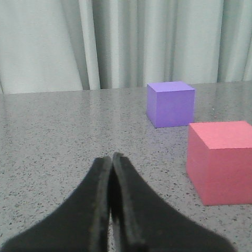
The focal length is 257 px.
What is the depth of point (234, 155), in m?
0.221
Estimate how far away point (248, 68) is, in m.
0.677
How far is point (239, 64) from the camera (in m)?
0.671
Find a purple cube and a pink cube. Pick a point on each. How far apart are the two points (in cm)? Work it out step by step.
Purple cube: pixel (170, 103), depth ≈ 39.9 cm
Pink cube: pixel (228, 162), depth ≈ 22.3 cm
Gap across the image ≈ 5.8 cm
Depth gap = 39.9 − 22.3 = 17.6 cm
Straight-line distance = √(gap across the image² + depth gap²) = √(5.8² + 17.6²) = 18.5 cm
